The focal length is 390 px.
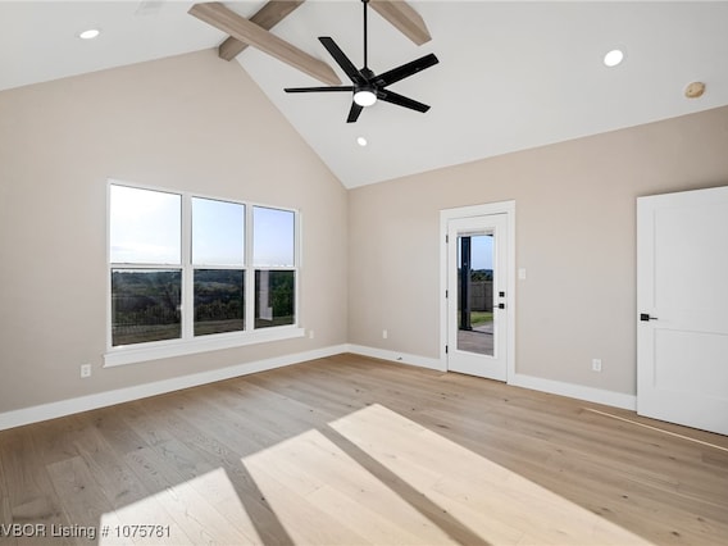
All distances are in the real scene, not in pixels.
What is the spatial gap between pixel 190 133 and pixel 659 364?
5.58 m

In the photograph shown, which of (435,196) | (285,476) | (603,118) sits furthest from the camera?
(435,196)

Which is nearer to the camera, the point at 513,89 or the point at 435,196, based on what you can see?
the point at 513,89

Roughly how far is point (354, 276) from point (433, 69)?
345cm

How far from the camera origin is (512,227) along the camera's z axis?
4.59 meters

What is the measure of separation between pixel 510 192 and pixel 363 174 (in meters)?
2.40

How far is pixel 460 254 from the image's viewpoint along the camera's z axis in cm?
518

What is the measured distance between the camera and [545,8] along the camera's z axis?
122 inches

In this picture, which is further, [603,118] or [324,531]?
[603,118]

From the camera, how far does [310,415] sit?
3696 mm

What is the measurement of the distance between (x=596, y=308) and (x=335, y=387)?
9.91 feet

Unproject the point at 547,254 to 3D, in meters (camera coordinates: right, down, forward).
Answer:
(2.11, -0.21, 4.30)

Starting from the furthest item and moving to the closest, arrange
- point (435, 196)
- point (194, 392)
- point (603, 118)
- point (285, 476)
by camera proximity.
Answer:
1. point (435, 196)
2. point (194, 392)
3. point (603, 118)
4. point (285, 476)

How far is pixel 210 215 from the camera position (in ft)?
16.3

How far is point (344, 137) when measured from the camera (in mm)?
5488

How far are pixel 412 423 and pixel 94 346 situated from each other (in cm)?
323

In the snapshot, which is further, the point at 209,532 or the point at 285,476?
the point at 285,476

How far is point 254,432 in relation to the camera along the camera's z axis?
132 inches

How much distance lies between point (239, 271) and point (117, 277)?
1425 mm

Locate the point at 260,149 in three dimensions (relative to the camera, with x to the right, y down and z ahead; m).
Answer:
(-1.41, -1.71, 5.39)

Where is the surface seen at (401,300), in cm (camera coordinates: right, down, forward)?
(59, 42, 585)

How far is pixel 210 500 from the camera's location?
2.39m

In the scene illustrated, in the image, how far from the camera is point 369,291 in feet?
20.6
